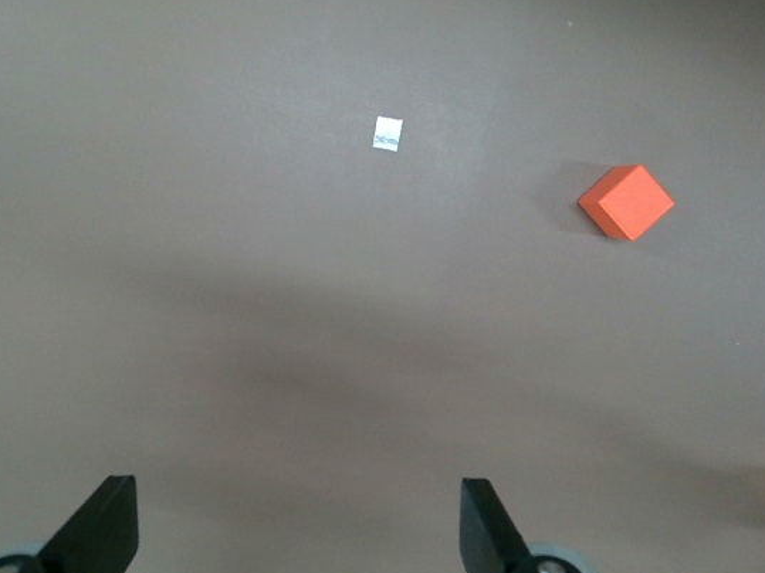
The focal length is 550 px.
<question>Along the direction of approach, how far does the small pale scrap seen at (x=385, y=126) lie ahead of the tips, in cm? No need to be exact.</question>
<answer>38 centimeters</answer>
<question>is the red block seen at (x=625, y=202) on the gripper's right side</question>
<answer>Yes</answer>
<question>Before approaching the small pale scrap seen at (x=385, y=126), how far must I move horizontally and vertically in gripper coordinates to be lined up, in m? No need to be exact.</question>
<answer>Right 0.06 meters; up 0.18 meters</answer>
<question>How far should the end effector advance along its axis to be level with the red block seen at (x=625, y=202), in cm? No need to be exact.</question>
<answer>33 centimeters</answer>
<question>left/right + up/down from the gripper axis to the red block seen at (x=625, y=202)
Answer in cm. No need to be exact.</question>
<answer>Right 27 centimeters; up 11 centimeters</answer>
